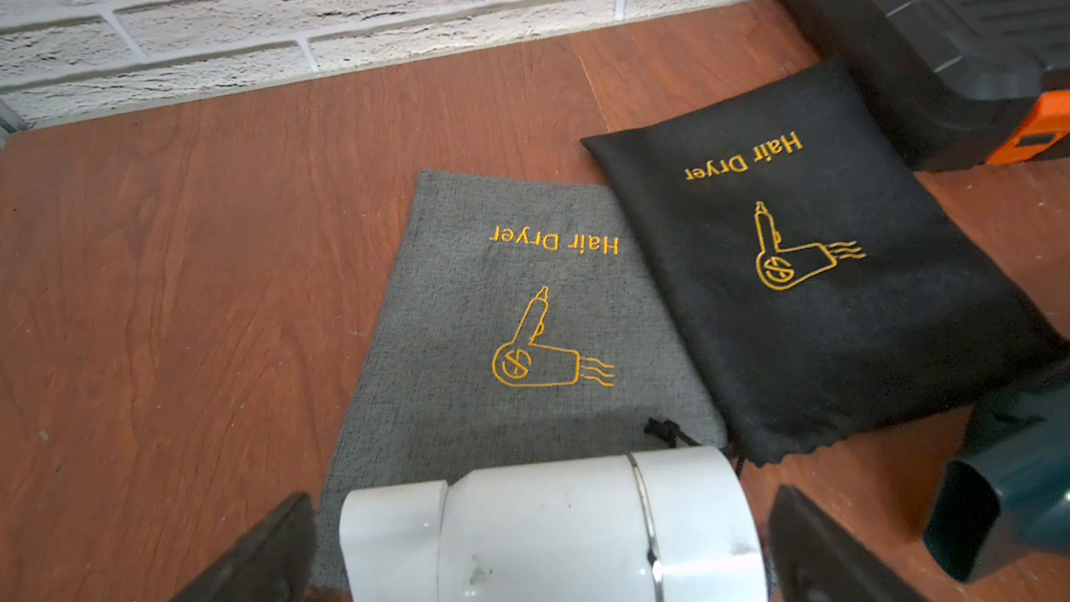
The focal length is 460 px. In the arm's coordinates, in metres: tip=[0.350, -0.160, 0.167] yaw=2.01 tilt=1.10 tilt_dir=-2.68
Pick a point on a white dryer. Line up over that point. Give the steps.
White dryer: pixel (574, 544)
Spot straight below the gripper: (559, 545)
Error right in the image ~ 0.005 m
Error up in the image ~ 0.000 m
Image right, in the arm's axes = (cos(yaw), sin(yaw)) = (cos(2.01), sin(2.01)) = (-0.425, 0.905)
Image up, in the arm's axes = (-sin(yaw), cos(yaw)) = (-0.905, -0.425)
Move = error right * image right + error up * image up = 0.005 * (-0.425, 0.905) + 0.000 * (-0.905, -0.425) = (-0.002, 0.005) m
New position = tip + move = (0.350, -0.160) + (-0.002, 0.005) = (0.348, -0.155) m
Distance to move = sqrt((-0.002)**2 + 0.005**2) = 0.005 m
Lined up before the move (within 0.02 m)? 0.005 < 0.02, so yes
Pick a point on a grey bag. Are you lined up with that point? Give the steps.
Grey bag: pixel (505, 318)
Spot straight below the gripper: (559, 545)
Error right in the image ~ -0.033 m
Error up in the image ~ 0.120 m
Image right, in the arm's axes = (cos(yaw), sin(yaw)) = (cos(2.01), sin(2.01)) = (-0.425, 0.905)
Image up, in the arm's axes = (-sin(yaw), cos(yaw)) = (-0.905, -0.425)
Move = error right * image right + error up * image up = -0.033 * (-0.425, 0.905) + 0.120 * (-0.905, -0.425) = (-0.095, -0.081) m
New position = tip + move = (0.350, -0.160) + (-0.095, -0.081) = (0.255, -0.241) m
Distance to move = sqrt((-0.095)**2 + (-0.081)**2) = 0.125 m
Lined up (within 0.02 m)? 0.125 >= 0.02, so no
